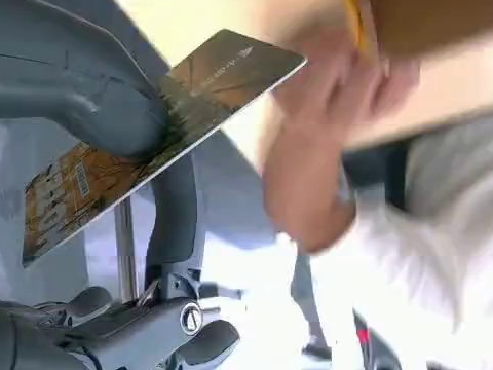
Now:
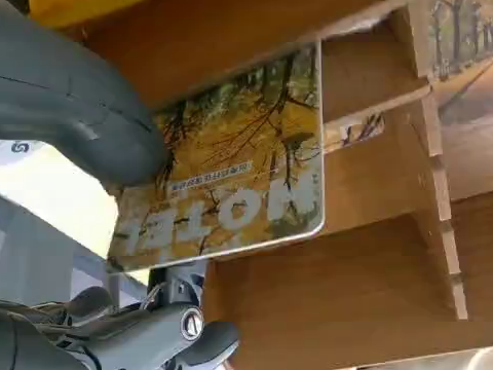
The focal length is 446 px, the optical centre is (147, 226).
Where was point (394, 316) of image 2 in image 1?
out of view
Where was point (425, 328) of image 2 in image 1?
out of view
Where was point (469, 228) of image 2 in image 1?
out of view
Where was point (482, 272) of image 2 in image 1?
out of view
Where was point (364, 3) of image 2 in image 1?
out of view
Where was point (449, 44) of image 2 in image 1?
out of view
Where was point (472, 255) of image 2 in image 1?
out of view
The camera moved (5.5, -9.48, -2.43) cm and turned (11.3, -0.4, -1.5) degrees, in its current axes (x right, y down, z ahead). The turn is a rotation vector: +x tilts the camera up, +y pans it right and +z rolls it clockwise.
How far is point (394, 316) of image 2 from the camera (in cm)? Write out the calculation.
Match in image 1: out of view, so can't triangulate
Depth ~ 18.5 cm
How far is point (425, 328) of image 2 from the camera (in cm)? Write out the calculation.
Match in image 1: out of view, so can't triangulate
Depth ~ 17.8 cm
